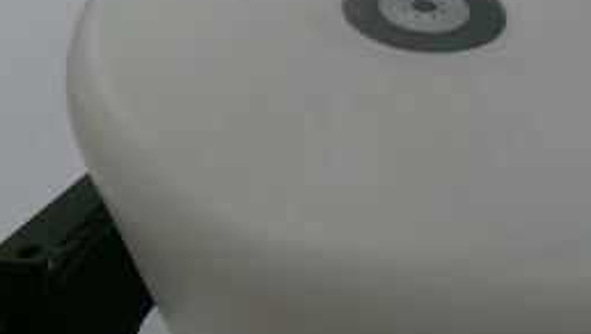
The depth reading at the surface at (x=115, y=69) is 5.4 cm.
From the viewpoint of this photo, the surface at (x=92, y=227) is 7.3 cm away.
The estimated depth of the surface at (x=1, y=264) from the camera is 6.8 cm.
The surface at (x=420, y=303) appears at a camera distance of 4.1 cm.
